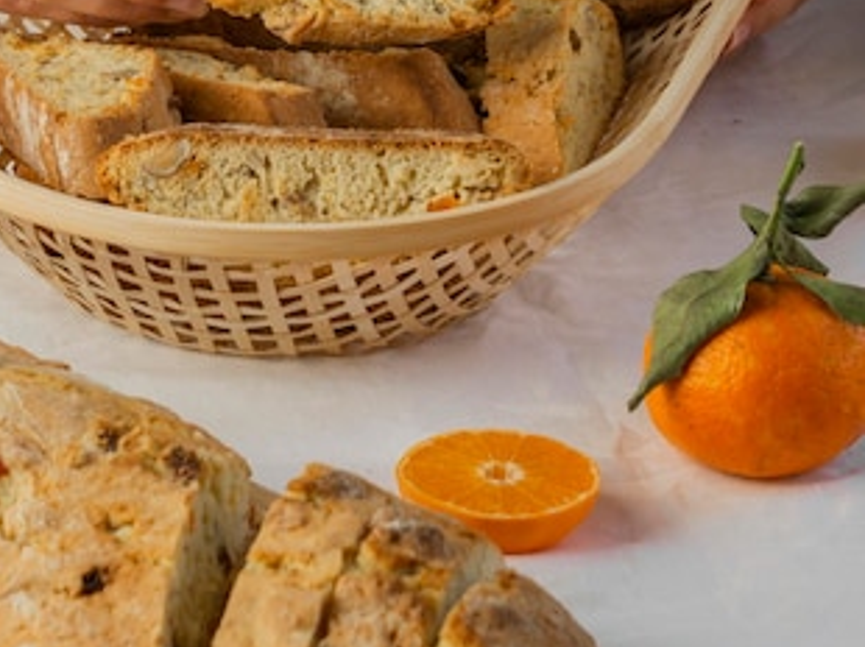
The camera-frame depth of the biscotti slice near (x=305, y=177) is 102.5 centimetres.
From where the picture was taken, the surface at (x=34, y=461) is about 88.9 centimetres away.
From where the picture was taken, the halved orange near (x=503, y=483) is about 95.7 centimetres away.
